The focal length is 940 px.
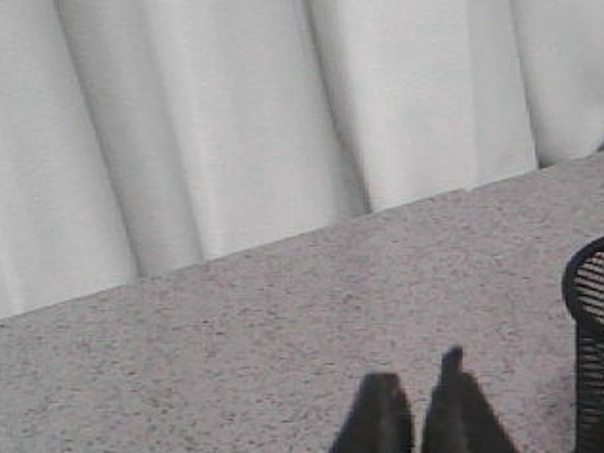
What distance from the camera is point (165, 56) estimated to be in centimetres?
53.7

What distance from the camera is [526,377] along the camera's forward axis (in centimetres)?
46.1

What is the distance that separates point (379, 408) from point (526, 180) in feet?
1.854

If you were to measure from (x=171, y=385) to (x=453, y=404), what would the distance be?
1.333 feet

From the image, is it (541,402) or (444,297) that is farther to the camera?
(444,297)

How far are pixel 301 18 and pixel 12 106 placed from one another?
173 mm

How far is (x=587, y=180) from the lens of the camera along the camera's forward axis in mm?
633

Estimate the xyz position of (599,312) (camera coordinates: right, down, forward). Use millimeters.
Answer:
(121, 35, 375)

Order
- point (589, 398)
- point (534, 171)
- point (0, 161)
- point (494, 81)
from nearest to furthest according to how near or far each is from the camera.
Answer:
point (589, 398) → point (0, 161) → point (494, 81) → point (534, 171)

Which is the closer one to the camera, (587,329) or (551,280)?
(587,329)

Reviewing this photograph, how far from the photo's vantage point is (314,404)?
46.7 centimetres

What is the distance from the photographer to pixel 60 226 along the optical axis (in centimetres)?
55.2

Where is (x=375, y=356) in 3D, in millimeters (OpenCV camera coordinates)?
(38, 67, 492)

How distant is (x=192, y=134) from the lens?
0.560 metres

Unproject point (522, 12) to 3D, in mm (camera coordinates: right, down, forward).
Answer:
(154, -150, 640)

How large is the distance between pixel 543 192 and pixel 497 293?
125 millimetres

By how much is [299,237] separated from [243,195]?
4.8 centimetres

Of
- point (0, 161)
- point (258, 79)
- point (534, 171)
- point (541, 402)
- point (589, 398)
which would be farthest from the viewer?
point (534, 171)

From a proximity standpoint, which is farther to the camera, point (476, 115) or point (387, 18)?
point (476, 115)

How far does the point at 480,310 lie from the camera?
1.696 ft

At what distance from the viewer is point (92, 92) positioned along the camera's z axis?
21.78 inches

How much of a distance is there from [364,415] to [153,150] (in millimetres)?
497

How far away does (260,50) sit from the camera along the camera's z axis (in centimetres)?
55.1
